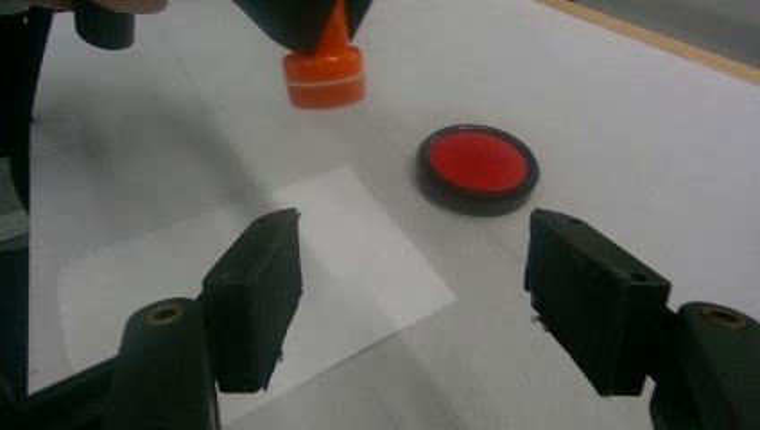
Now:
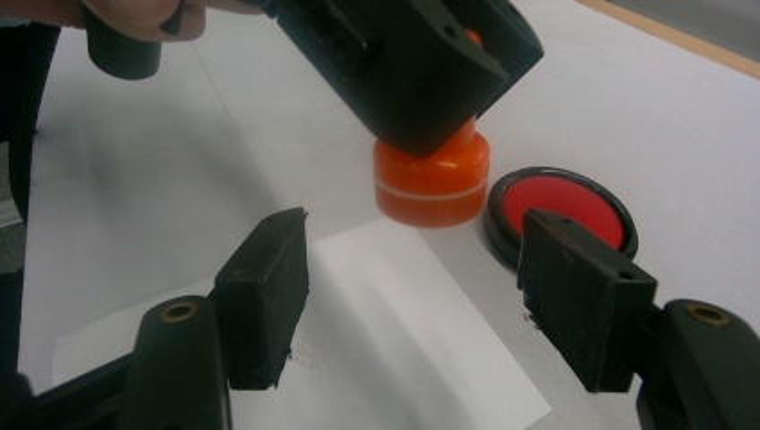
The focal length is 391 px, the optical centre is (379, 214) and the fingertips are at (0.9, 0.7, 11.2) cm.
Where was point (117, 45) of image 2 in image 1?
[99, 18]
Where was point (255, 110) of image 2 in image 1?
[224, 93]
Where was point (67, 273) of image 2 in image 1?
[66, 225]
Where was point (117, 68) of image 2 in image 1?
[100, 40]
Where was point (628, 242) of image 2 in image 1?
[529, 177]
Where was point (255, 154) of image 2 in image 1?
[225, 130]
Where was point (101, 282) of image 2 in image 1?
[96, 229]
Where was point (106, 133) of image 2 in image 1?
[94, 118]
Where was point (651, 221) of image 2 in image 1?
[559, 164]
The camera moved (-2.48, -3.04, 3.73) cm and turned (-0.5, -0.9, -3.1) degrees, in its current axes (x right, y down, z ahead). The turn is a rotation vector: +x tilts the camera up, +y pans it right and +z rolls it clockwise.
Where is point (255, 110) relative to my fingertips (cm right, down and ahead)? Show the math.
Same point in image 1: (224, 93)
Lens distortion: small
Corrected for the turn = (224, 93) rotated by (0.5, 0.9, 3.1) degrees = (237, 82)
Shift in y = 82 - 110 = -28 px
Pixels from centre = 82 - 214 = -132 px
Depth = (focal length * move down - pixels from centre * move ahead) / shift = (391 * (-3.04) - (-132) * 3.73) / (-28) = (-1188.64 - (-492.36)) / (-28) = -696.28 / (-28) = 24.9 cm
Right of the camera = (x - centre x) * depth / focal length = (255 - 379) * 24.9 / 391 = -7.9 cm
Down from the camera = (y - centre y) * depth / focal length = (110 - 214) * 24.9 / 391 = -6.6 cm
From the fingertips = (right, down, depth) - fingertips = (-7.9, -6.6, 24.9) - (0.9, 0.7, 11.2) = (-8.8, -7.3, 13.7) cm
Would the fingertips close on that exact spot? no
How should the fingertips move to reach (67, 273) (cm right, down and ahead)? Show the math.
Same point in image 1: (66, 225)
Lens distortion: small
Corrected for the turn = (66, 225) rotated by (0.5, 0.9, 3.1) degrees = (76, 205)
Shift in y = 205 - 273 = -68 px
Pixels from centre = 205 - 214 = -9 px
Depth = (focal length * move down - pixels from centre * move ahead) / shift = (391 * (-3.04) - (-9) * 3.73) / (-68) = (-1188.64 - (-33.57)) / (-68) = -1155.07 / (-68) = 17.0 cm
Right of the camera ~ -13.7 cm
Down from the camera ~ 2.6 cm
From the fingertips = (right, down, depth) - fingertips = (-13.7, 2.6, 17.0) - (0.9, 0.7, 11.2) = (-14.6, 1.9, 5.8) cm
Would the fingertips close on that exact spot? no
